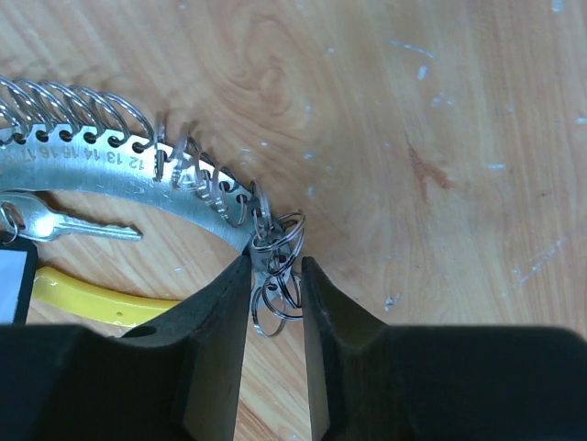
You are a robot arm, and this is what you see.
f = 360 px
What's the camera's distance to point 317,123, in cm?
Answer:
The camera is 12.2 cm from point 317,123.
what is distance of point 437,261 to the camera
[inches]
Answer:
Depth: 6.0 in.
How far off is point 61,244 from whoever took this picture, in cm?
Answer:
Somewhere near 14.9 cm.
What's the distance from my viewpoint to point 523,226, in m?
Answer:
It's 0.143 m away.
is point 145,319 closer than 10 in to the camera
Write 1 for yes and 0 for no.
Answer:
1
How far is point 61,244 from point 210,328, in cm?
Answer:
Around 10.8 cm, point to point.
